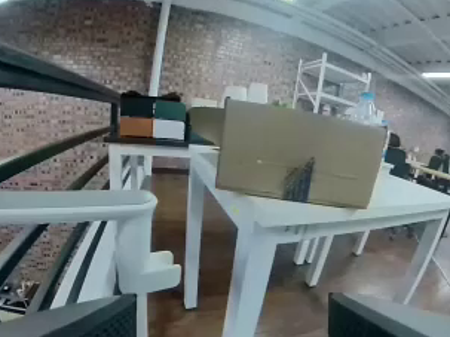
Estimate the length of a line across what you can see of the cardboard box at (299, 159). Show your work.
Real span ~ 12.8 cm
Endpoints: (294, 200), (306, 112)
Span in pixels = sqrt((306 - 294)**2 + (200 - 112)**2) = 89 px
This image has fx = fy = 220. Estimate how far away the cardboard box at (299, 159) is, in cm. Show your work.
Distance = focal length * real span / span in pixels = 220 * 12.8 / 89 = 31.6 cm
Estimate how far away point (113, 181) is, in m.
0.913
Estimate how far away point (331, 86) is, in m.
3.592
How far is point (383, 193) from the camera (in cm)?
46.0
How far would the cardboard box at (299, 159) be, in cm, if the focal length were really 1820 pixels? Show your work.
Distance = focal length * real span / span in pixels = 1820 * 12.8 / 89 = 261.8 cm
